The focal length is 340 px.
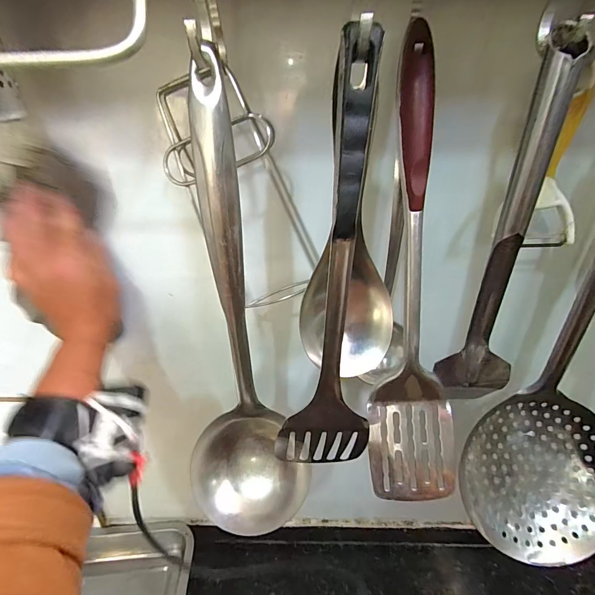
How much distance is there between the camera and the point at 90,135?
29.7 centimetres

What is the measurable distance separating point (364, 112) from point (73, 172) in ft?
0.880

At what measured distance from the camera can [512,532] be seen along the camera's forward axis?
32.3cm

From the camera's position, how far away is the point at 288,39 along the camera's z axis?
0.857 ft

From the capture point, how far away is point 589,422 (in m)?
0.319

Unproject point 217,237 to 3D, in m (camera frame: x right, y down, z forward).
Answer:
(-0.052, -0.039, 0.221)

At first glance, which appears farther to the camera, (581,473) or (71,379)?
(581,473)

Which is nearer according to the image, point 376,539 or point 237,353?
point 237,353

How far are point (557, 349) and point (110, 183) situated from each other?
413 mm

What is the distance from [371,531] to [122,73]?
2.186 ft

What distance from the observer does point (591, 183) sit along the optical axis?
0.971 feet

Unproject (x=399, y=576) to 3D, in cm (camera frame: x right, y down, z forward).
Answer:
(15.5, 42.3, 52.1)

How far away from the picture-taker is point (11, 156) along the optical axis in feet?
0.969

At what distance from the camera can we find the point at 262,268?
347mm

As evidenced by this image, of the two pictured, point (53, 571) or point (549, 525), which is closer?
point (53, 571)

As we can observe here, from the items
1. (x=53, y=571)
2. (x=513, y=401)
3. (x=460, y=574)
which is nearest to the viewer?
(x=53, y=571)

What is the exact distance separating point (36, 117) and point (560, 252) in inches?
18.72

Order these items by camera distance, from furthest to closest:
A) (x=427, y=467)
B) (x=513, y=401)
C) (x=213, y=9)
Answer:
(x=513, y=401)
(x=427, y=467)
(x=213, y=9)

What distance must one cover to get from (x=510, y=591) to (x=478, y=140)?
613mm

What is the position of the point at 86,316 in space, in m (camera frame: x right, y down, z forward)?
(-0.190, 0.017, 0.310)

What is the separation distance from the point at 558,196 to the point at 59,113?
41.2cm

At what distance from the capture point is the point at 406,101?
23.2 cm

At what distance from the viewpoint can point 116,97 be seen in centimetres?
28.7
